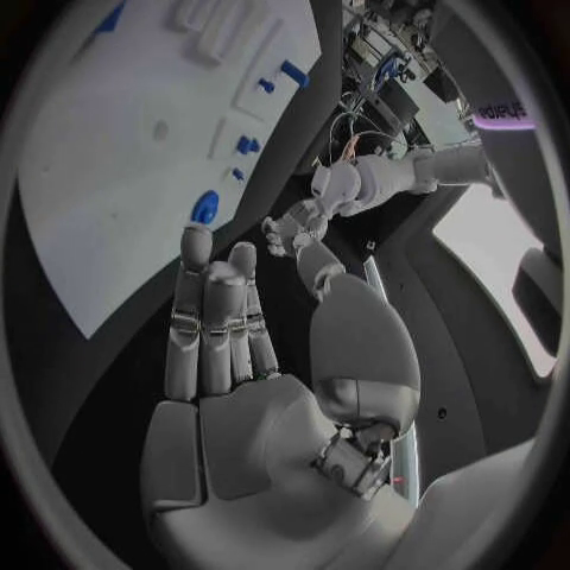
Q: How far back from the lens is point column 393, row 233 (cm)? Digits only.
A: 232.4
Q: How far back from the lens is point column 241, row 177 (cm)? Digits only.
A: 25.1
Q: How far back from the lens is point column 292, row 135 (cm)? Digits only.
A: 39.2
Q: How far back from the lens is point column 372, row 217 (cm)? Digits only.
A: 235.6
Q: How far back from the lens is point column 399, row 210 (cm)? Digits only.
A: 222.5
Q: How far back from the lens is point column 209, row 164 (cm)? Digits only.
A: 19.5
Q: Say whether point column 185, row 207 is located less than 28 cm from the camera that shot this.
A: yep
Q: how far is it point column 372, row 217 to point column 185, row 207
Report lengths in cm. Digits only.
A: 283.5
